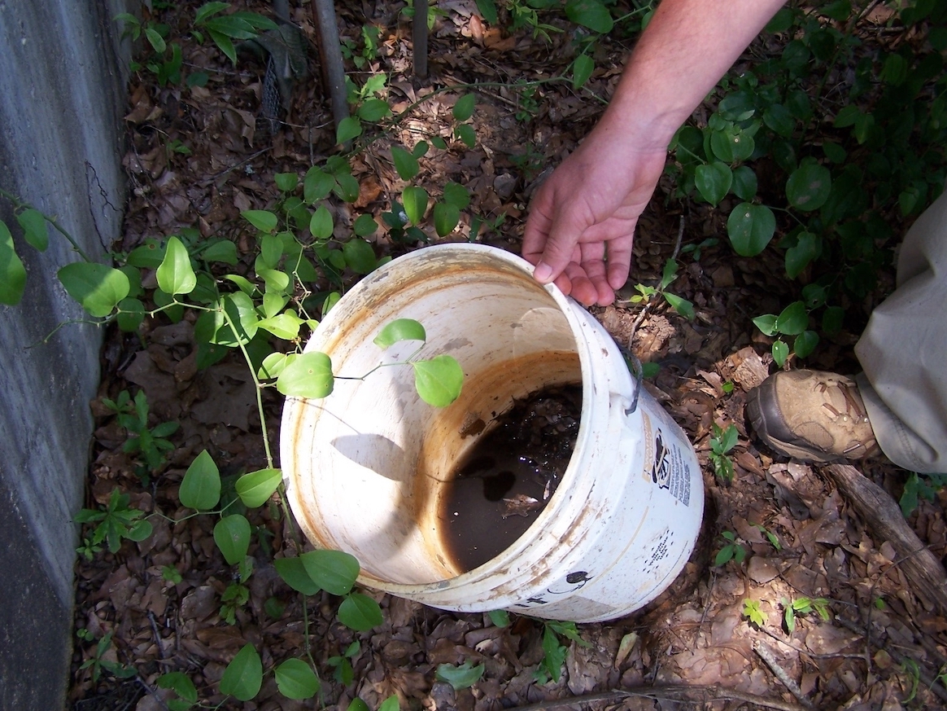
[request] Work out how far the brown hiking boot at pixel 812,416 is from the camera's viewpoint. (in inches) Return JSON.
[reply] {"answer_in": 39.1}
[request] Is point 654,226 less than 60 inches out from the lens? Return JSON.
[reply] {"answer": true}
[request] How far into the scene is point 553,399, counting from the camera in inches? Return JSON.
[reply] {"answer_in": 42.8}
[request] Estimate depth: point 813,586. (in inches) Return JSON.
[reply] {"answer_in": 38.6}
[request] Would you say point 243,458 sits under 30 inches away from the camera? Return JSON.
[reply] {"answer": false}
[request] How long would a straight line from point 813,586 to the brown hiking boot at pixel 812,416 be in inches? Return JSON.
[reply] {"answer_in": 6.8}
